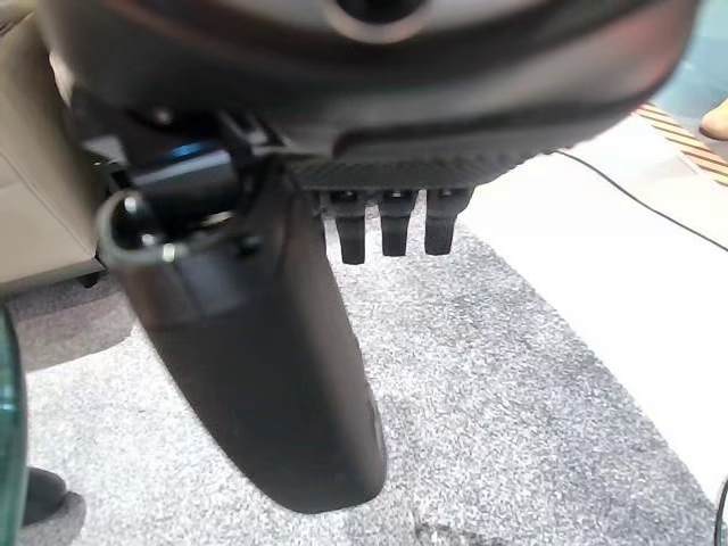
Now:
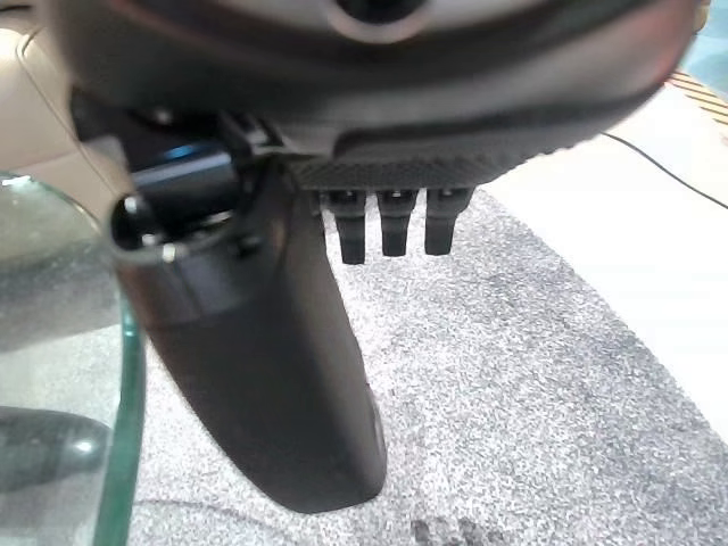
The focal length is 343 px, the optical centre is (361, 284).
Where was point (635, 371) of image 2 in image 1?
[595, 391]
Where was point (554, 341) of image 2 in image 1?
[517, 363]
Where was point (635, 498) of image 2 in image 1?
[597, 523]
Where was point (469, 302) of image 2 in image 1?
[434, 324]
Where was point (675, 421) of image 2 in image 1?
[634, 441]
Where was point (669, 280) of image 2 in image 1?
[625, 298]
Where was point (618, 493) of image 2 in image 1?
[580, 518]
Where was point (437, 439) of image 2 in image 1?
[402, 471]
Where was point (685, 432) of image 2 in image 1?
[644, 453]
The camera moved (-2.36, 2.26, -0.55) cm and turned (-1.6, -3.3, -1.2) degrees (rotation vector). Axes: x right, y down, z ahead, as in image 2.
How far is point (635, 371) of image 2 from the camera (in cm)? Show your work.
Same point in image 1: (595, 391)
Lens distortion: small
Corrected for the turn = (595, 391) rotated by (1.6, 3.3, 1.2) degrees = (621, 390)
Parallax in y = 390 - 371 = 19 px
Pixels from centre = 390 - 284 = 106 px
Depth = (focal length × move down - pixels from centre × move ahead) / parallax = (343 × 2.26 - 106 × (-0.55)) / 19 = (775.18 - (-58.3)) / 19 = 833.48 / 19 = 43.9 cm
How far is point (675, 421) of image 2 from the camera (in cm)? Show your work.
Same point in image 1: (634, 441)
Lens distortion: small
Corrected for the turn = (634, 441) rotated by (1.6, 3.3, 1.2) degrees = (661, 443)
Parallax in y = 443 - 421 = 22 px
Pixels from centre = 443 - 284 = 159 px
Depth = (focal length × move down - pixels from centre × move ahead) / parallax = (343 × 2.26 - 159 × (-0.55)) / 22 = (775.18 - (-87.45)) / 22 = 862.63 / 22 = 39.2 cm
